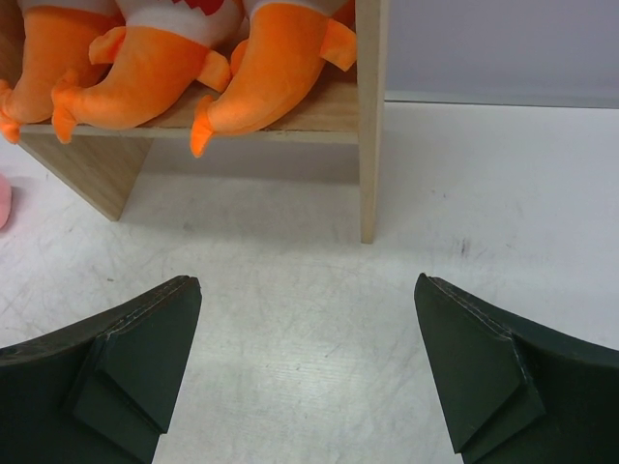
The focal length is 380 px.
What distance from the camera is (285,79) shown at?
0.300m

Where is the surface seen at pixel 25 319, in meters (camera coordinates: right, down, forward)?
(-0.391, 0.123, 0.522)

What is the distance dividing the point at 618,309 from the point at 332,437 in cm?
35.4

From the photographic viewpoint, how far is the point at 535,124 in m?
0.561

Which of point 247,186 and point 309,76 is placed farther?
point 247,186

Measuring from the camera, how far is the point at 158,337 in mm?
110

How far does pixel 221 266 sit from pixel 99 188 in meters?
0.208

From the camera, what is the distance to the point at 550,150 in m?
0.537

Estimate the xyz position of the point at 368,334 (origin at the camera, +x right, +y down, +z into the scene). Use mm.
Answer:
(73, 124, 453)

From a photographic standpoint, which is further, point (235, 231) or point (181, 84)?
point (235, 231)

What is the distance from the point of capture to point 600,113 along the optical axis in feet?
1.821

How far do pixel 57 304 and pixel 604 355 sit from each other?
0.616m

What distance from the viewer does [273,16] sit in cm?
29.3

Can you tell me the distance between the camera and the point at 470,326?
10.1cm

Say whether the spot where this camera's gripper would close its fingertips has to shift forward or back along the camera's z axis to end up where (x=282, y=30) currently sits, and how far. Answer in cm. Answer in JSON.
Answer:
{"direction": "forward", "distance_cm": 14.3}

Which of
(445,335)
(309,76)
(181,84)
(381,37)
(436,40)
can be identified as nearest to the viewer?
(445,335)

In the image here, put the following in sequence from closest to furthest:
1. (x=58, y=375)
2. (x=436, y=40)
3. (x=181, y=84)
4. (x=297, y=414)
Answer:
(x=58, y=375) → (x=181, y=84) → (x=297, y=414) → (x=436, y=40)

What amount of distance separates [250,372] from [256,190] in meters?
0.258

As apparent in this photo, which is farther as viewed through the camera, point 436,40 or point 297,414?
point 436,40

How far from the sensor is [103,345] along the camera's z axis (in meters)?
0.081

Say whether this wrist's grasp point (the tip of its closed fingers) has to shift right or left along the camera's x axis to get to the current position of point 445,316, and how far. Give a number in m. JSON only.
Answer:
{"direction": "right", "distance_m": 0.046}

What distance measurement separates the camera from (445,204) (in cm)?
51.9

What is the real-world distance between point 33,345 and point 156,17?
1.068 feet

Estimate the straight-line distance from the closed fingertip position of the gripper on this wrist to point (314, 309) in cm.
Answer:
33.6

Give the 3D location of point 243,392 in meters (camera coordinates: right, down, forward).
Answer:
(-0.075, 0.189, 0.440)

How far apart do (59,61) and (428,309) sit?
1.281ft

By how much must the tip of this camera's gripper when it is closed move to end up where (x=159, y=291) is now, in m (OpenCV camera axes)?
(-0.044, 0.001, -0.029)
